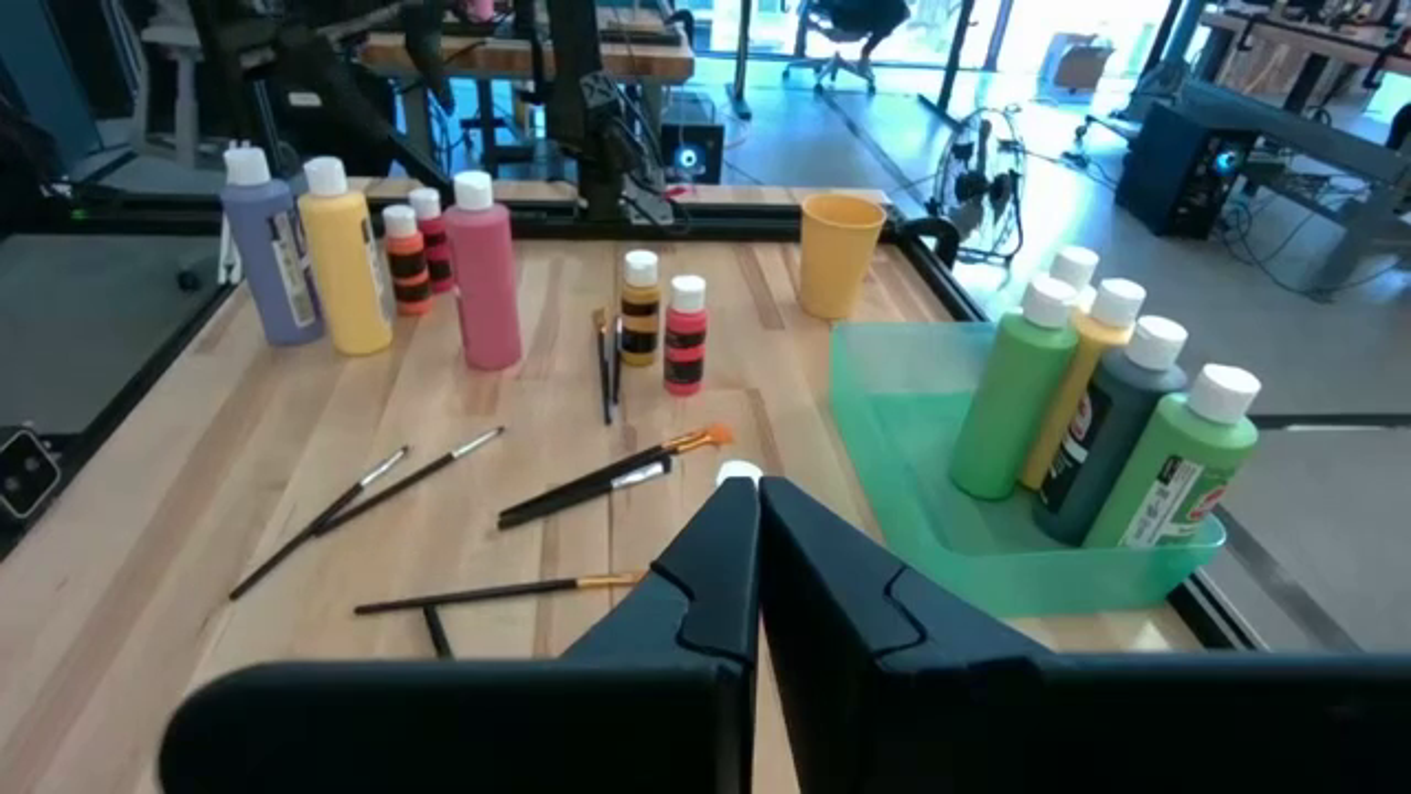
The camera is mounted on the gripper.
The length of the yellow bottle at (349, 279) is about 6.4 in.
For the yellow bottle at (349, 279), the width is 2.0 in.
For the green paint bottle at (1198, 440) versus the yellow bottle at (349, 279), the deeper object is the yellow bottle.
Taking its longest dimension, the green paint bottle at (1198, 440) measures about 4.4 in.
